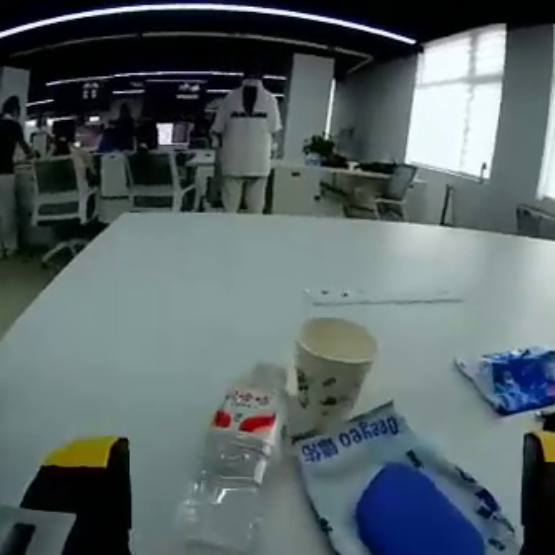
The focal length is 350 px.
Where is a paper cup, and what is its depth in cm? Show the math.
Location: (336, 348)
Edges: (297, 374), (363, 380)
Size in pixels = √((363 - 297)² + (380 - 374)²) = 66 px
Actual size ≈ 5.4 cm
Distance = focal length × actual size / size in pixels = 350 × 5.4 / 66 = 28.6 cm
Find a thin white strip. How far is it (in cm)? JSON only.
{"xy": [324, 19], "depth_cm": 339.5}
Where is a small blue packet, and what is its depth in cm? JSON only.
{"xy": [517, 381], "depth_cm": 36.4}
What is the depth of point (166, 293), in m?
0.496
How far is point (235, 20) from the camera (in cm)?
387.6
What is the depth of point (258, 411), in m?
0.231
